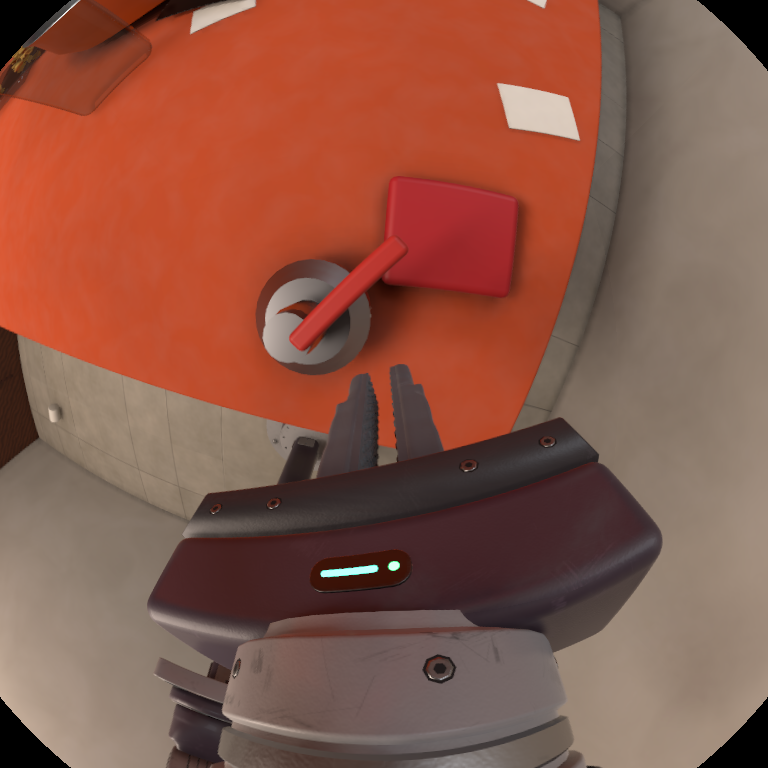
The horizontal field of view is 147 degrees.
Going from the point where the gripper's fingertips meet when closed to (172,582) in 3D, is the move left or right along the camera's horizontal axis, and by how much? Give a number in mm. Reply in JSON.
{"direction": "left", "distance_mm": 49}

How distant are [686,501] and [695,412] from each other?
22.9 centimetres

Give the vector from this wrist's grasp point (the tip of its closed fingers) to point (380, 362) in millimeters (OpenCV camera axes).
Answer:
(-3, -23, 106)

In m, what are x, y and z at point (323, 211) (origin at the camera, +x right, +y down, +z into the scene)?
(-0.055, -0.156, 0.236)

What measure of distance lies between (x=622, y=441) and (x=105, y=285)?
48.61 inches

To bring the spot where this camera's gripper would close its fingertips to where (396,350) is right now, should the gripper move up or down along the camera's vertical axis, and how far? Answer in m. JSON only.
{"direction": "up", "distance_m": 0.034}

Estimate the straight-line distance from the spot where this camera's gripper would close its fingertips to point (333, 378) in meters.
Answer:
0.122

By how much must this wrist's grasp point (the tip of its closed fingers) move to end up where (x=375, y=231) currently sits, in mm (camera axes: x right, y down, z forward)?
(-8, -139, 59)

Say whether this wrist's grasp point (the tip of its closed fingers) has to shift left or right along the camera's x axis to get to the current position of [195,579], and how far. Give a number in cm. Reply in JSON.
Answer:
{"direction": "left", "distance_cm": 4.2}

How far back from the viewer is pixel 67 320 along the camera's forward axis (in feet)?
0.832

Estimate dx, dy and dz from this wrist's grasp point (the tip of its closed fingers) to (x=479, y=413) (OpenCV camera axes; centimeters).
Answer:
(10.5, 3.0, 12.9)

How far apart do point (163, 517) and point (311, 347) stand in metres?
1.875

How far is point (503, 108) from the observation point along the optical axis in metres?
0.191

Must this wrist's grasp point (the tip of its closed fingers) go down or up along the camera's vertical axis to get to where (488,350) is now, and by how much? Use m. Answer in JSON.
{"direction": "up", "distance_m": 0.036}

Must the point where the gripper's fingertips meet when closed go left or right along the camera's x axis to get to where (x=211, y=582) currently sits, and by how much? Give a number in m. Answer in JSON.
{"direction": "left", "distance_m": 0.037}

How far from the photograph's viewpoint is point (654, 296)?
64.8 cm

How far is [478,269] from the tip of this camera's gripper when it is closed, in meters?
0.142

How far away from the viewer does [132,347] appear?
276 millimetres

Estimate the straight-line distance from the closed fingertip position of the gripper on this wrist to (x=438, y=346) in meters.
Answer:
0.120

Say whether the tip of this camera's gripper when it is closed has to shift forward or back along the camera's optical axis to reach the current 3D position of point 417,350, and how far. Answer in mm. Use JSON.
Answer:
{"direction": "forward", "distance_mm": 102}
